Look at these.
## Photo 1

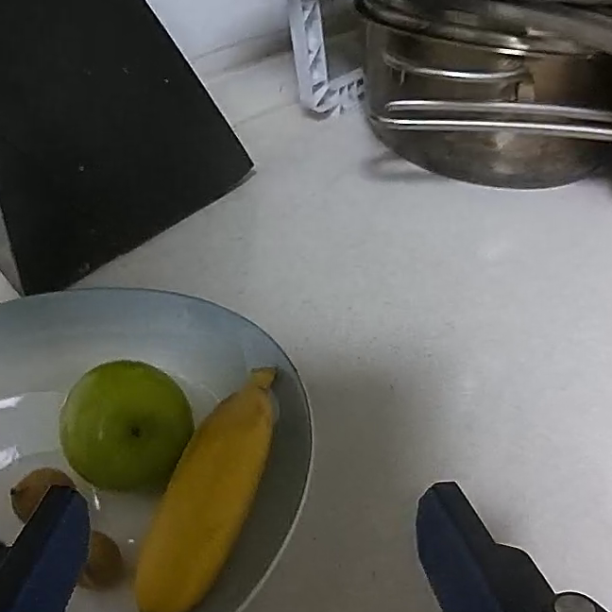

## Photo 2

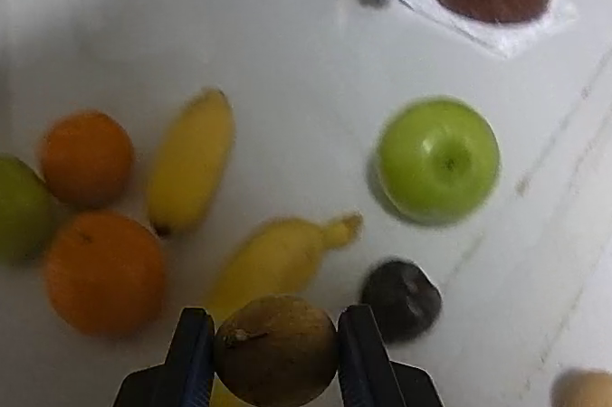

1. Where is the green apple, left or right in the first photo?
Left
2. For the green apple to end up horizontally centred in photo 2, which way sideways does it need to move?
Left
